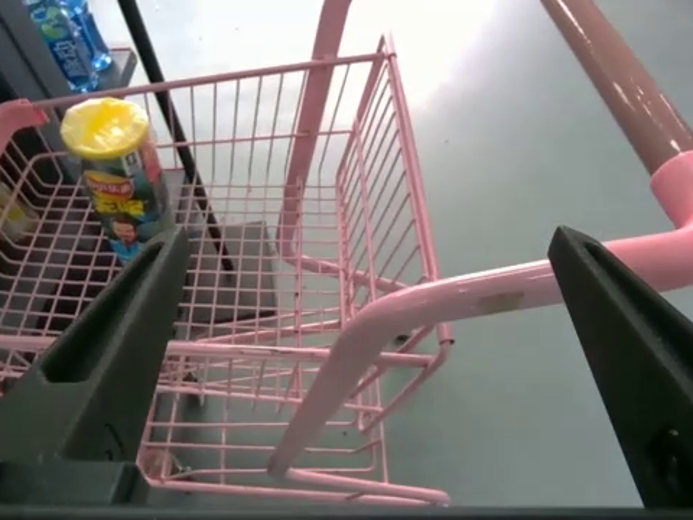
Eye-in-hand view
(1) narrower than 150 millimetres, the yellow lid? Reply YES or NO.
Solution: YES
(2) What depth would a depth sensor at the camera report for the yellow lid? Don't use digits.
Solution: three hundred sixty-seven millimetres
